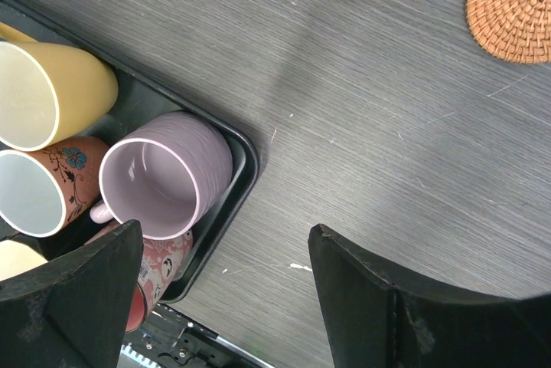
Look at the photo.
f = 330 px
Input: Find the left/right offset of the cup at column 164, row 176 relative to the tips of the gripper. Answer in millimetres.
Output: 67mm to the left or so.
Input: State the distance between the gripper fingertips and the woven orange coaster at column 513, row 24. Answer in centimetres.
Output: Something like 26.0cm.
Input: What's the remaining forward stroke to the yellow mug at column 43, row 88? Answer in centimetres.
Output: 14.0cm ahead.
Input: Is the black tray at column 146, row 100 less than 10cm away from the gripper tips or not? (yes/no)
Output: no
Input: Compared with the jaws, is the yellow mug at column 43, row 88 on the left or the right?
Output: Left, judging by the image.
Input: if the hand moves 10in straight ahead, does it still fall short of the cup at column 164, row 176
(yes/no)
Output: no
